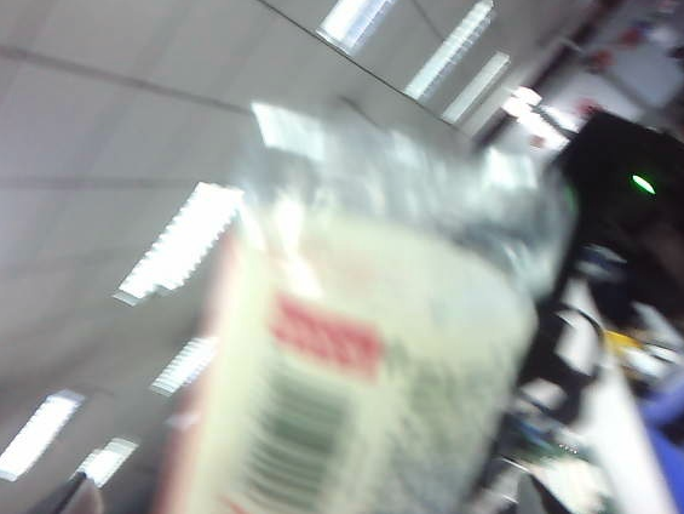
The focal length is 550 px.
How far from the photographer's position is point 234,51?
2.645 meters

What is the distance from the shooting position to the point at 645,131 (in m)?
0.464

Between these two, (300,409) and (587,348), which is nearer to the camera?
(300,409)

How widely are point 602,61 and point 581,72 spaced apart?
204 millimetres

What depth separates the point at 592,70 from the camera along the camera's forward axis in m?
5.318

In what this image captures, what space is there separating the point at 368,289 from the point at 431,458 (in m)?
0.037

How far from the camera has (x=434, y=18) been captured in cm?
389.1

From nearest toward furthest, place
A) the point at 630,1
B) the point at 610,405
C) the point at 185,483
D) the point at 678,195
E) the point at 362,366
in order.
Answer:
the point at 362,366, the point at 185,483, the point at 678,195, the point at 610,405, the point at 630,1

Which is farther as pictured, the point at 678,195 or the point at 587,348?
the point at 587,348

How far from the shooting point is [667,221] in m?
0.469

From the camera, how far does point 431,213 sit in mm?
97

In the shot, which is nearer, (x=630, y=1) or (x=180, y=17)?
(x=180, y=17)

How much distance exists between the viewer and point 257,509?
0.108 m

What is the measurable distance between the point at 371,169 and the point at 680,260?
0.473m

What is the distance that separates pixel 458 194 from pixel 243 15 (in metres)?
2.701

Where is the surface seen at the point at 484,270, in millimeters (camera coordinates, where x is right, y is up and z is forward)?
(26, -3, 99)

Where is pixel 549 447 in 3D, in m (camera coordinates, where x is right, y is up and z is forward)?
(0.398, -0.366, 1.047)

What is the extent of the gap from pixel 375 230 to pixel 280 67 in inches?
121.58

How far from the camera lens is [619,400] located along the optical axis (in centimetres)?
109.0

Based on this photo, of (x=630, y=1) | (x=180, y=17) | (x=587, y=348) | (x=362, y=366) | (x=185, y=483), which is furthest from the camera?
(x=630, y=1)

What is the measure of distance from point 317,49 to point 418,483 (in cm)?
324.3

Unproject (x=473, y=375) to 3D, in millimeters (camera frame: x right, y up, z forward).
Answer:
(24, -22, 101)

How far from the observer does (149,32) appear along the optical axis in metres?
2.227
